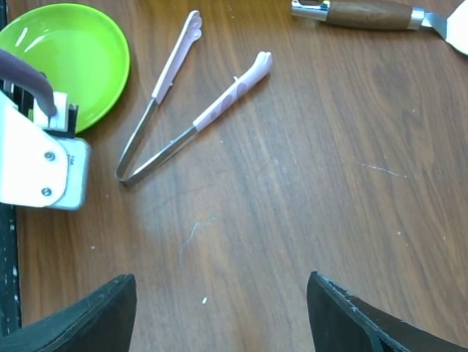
(1) Which way is the green plate near (67, 40) from the gripper, left or right?
Solution: left
(2) find the forward offset of the green plate near (67, 40) from the fingertips along the approach axis
Give it in centimeters.
Solution: around 32.9 cm
